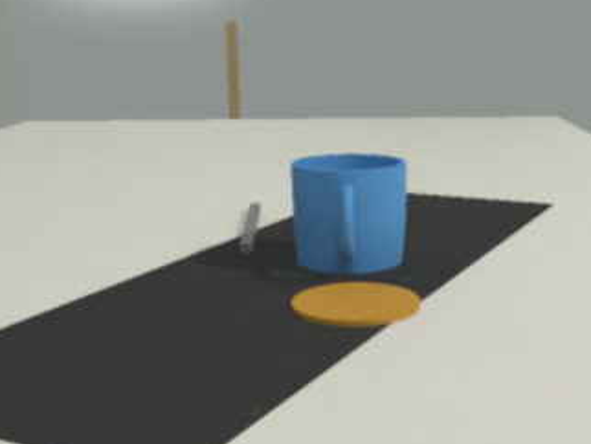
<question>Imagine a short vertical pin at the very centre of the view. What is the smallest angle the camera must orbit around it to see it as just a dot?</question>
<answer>78 deg</answer>
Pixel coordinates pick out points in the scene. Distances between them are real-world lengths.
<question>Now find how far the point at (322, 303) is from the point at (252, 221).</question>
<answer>26.7 centimetres</answer>
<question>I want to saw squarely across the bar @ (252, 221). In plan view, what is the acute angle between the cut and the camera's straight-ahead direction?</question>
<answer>90 deg</answer>
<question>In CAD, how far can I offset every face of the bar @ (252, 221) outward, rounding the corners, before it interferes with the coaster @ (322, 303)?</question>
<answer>13.6 centimetres</answer>
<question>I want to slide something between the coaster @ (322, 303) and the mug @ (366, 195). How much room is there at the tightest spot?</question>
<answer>2.2 centimetres</answer>
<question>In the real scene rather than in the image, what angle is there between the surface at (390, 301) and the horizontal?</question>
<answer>0 deg</answer>
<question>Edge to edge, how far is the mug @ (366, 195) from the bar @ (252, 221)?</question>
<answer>4.5 centimetres</answer>
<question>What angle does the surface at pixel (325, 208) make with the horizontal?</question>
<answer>88 deg</answer>
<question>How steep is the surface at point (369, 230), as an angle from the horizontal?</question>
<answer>87 deg</answer>
